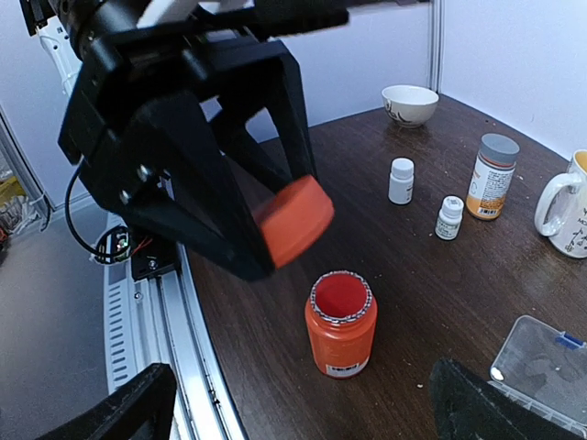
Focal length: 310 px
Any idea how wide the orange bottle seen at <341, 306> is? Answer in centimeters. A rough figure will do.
5 centimeters
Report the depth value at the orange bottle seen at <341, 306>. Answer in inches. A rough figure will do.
It's roughly 9 inches from the lens.
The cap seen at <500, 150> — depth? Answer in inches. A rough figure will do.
About 12 inches.
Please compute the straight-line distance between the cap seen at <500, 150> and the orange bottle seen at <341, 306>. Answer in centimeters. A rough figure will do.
That's roughly 27 centimeters.
